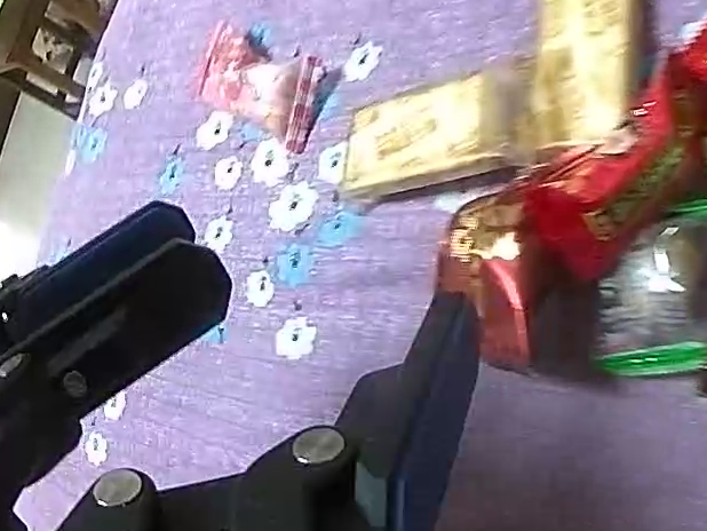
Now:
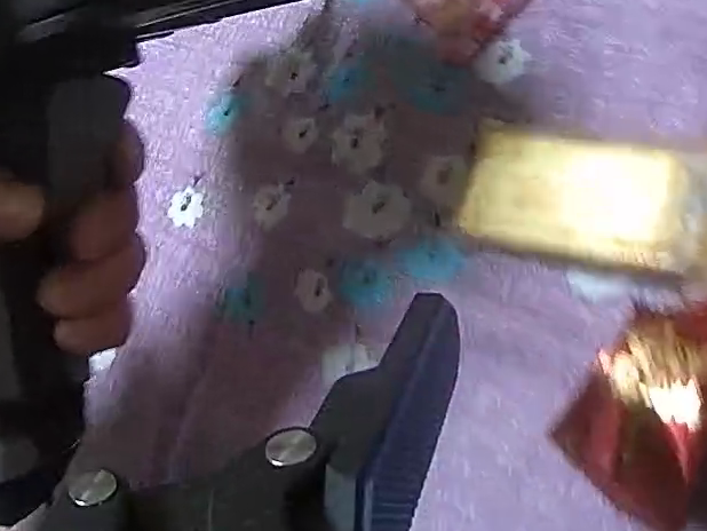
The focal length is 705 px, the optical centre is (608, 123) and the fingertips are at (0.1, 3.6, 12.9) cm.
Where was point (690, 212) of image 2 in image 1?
[502, 114]
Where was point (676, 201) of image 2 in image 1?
[490, 110]
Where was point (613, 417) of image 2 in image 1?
[459, 281]
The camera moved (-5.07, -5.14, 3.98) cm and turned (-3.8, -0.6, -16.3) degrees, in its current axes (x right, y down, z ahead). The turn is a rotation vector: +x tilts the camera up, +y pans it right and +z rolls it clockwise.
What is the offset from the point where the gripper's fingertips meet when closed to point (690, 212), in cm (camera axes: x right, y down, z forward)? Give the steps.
Same point in image 1: (502, 114)
Lens distortion: small
Corrected for the turn = (502, 114) rotated by (3.8, 0.6, 16.3) degrees = (522, 39)
Parallax in y = 39 - 212 = -173 px
Pixels from centre = 39 - 123 = -84 px
Depth = (focal length × move down - pixels from centre × move ahead) / parallax = (705 × (-5.14) - (-84) × 3.98) / (-173) = (-3623.7 - (-334.32)) / (-173) = -3289.38 / (-173) = 19.0 cm
Right of the camera = (x - centre x) × depth / focal length = (690 - 608) × 19.0 / 705 = 2.2 cm
Down from the camera = (y - centre y) × depth / focal length = (212 - 123) × 19.0 / 705 = 2.4 cm
From the fingertips = (right, down, depth) - fingertips = (2.2, 2.4, 19.0) - (0.1, 3.6, 12.9) = (2.1, -1.2, 6.1) cm
Would the fingertips close on that exact spot? no
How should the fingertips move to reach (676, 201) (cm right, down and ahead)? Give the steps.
Same point in image 1: (490, 110)
Lens distortion: small
Corrected for the turn = (490, 110) rotated by (3.8, 0.6, 16.3) degrees = (512, 32)
Parallax in y = 32 - 201 = -169 px
Pixels from centre = 32 - 123 = -91 px
Depth = (focal length × move down - pixels from centre × move ahead) / parallax = (705 × (-5.14) - (-91) × 3.98) / (-169) = (-3623.7 - (-362.18)) / (-169) = -3261.52 / (-169) = 19.3 cm
Right of the camera = (x - centre x) × depth / focal length = (676 - 608) × 19.3 / 705 = 1.9 cm
Down from the camera = (y - centre y) × depth / focal length = (201 - 123) × 19.3 / 705 = 2.1 cm
From the fingertips = (right, down, depth) - fingertips = (1.9, 2.1, 19.3) - (0.1, 3.6, 12.9) = (1.8, -1.5, 6.4) cm
Would the fingertips close on that exact spot? no
